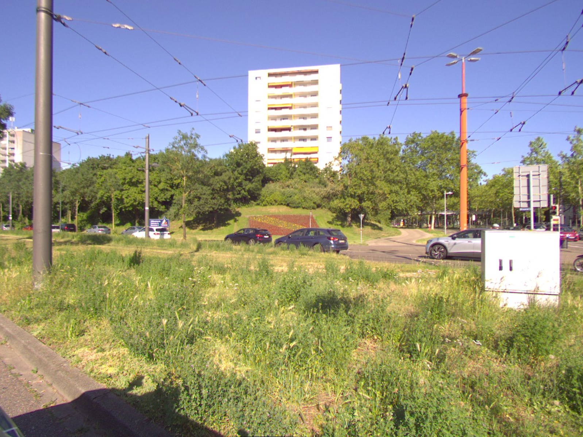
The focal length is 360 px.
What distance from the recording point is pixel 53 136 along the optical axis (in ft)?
22.9

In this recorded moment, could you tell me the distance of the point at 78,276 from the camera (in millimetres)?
7252

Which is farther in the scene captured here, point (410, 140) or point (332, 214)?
point (410, 140)

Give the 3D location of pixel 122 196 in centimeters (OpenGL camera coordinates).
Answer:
(-2403, 299, -5045)

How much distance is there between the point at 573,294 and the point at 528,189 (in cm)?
2694

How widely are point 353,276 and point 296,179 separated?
52423 millimetres

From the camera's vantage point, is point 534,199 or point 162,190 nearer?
point 534,199

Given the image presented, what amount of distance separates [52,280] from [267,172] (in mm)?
52330

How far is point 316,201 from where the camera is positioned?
175 ft

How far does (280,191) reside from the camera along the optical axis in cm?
5488

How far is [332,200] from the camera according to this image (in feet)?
176

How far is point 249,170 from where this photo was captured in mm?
54119

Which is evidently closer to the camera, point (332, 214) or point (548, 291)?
point (548, 291)

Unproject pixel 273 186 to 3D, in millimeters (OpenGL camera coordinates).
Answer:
(-2804, 4854, -56926)

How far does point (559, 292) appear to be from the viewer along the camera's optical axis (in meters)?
6.54

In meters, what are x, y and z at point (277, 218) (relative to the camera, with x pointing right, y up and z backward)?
(-1.91, 0.05, -49.77)

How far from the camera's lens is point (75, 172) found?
36571 mm

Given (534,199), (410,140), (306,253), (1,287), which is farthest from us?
(410,140)

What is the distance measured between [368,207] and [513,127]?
30.5 meters

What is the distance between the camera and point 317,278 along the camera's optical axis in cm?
1016

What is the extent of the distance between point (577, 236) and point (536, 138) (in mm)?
25405

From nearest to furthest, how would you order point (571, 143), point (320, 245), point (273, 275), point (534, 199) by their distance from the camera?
1. point (273, 275)
2. point (320, 245)
3. point (534, 199)
4. point (571, 143)

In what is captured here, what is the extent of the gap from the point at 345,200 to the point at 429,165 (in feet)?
108
